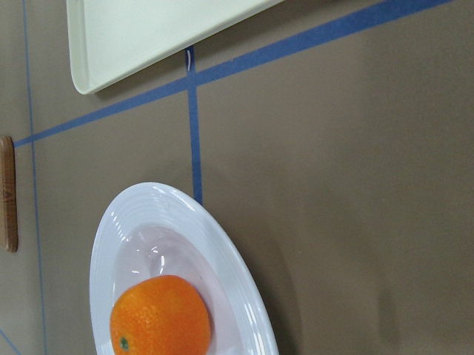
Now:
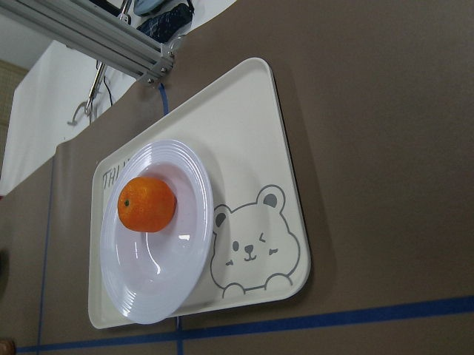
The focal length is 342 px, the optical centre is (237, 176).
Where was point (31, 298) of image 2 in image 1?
[18, 83]
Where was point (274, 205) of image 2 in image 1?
out of view
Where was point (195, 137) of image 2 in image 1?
out of view
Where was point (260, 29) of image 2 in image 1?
out of view
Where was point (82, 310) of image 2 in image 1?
[69, 82]
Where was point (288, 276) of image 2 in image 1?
out of view
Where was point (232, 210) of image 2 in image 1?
out of view
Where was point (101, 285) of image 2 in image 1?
[86, 42]
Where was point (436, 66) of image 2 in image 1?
out of view
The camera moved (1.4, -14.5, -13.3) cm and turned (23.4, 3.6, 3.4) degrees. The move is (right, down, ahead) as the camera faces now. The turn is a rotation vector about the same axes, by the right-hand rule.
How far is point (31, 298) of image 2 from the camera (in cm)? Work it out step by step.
Match in image 1: (18, 83)
Lens distortion: small
Corrected for the turn = (18, 83) rotated by (-23.4, -3.6, -3.4) degrees = (-10, 238)
Disparity in y = 238 - 298 = -60 px
Pixels from centre = 238 - 176 = 62 px
Depth = (focal length × move down - pixels from centre × move ahead) / disparity = (342 × (-14.5) - 62 × (-13.3)) / (-60) = (-4959 - (-824.6)) / (-60) = -4134.4 / (-60) = 68.9 cm
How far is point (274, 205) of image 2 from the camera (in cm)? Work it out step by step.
Match in image 1: out of view, so can't triangulate
Estimated depth ≈ 34.4 cm
